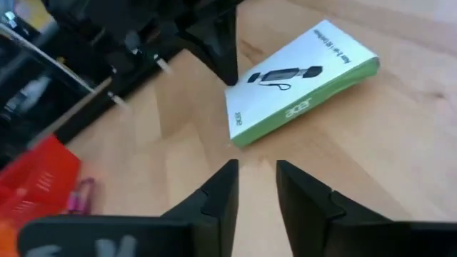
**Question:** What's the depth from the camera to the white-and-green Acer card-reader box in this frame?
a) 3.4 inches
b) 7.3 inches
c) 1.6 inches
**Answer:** b) 7.3 inches

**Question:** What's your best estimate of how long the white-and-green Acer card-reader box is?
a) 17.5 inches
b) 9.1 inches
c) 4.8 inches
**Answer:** c) 4.8 inches

